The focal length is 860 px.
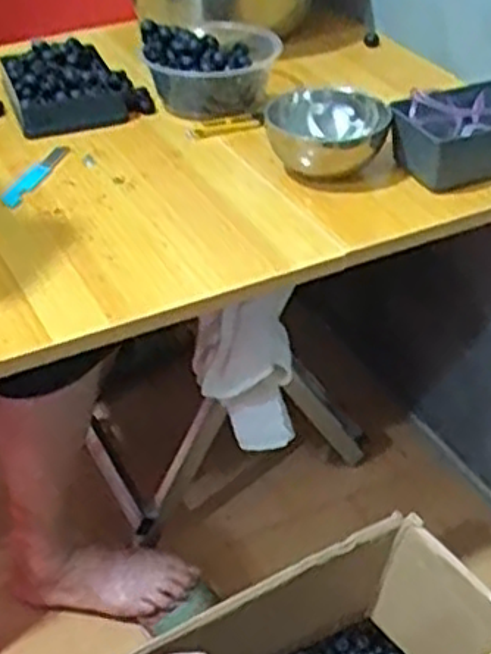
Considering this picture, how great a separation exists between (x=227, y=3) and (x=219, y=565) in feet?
2.14

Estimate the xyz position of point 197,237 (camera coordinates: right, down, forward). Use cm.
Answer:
(-4.1, -7.5, 75.8)

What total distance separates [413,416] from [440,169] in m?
0.54

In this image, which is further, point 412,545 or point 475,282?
point 475,282

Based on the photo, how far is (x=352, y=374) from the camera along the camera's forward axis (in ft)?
4.08

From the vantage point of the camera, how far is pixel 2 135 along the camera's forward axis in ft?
2.94

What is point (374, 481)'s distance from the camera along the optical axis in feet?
3.93

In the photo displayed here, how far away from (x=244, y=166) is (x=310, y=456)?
1.722 feet

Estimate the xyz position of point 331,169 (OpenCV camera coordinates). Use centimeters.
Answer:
(7.8, -13.9, 80.8)

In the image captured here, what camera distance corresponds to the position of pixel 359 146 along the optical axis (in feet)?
2.59

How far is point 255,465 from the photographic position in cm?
120.2

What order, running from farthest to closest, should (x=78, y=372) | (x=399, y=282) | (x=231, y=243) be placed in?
(x=399, y=282)
(x=78, y=372)
(x=231, y=243)

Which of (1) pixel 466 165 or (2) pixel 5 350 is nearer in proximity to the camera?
(2) pixel 5 350

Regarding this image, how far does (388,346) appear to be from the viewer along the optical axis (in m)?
1.19

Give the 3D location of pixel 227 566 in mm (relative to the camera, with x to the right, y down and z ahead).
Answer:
(-23, 301, 1060)

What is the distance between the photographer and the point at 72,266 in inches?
27.95

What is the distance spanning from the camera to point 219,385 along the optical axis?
86.6 centimetres

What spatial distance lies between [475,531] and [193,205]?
2.020ft

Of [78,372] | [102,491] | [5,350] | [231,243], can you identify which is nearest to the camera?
[5,350]

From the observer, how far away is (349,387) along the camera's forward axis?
1263 millimetres

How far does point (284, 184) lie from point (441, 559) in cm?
40.0

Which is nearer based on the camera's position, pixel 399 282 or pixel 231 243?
pixel 231 243

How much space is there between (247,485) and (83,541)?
0.897 feet
